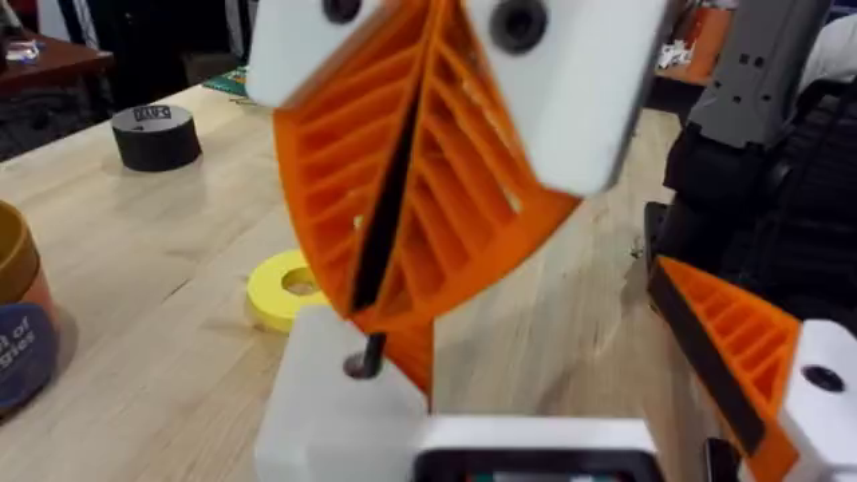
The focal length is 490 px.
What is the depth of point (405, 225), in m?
0.103
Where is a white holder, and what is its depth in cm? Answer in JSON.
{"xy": [328, 410], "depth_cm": 11.3}
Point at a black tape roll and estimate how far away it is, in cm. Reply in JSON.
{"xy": [153, 134], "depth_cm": 54.3}
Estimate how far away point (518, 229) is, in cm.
9.3
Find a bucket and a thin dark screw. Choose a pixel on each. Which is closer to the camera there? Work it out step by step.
Bucket: pixel (20, 322), depth ≈ 28.3 cm
Thin dark screw: pixel (362, 362), depth ≈ 12.9 cm
Depths: 12.9 < 28.3
Closer: thin dark screw
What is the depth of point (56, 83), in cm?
115.6
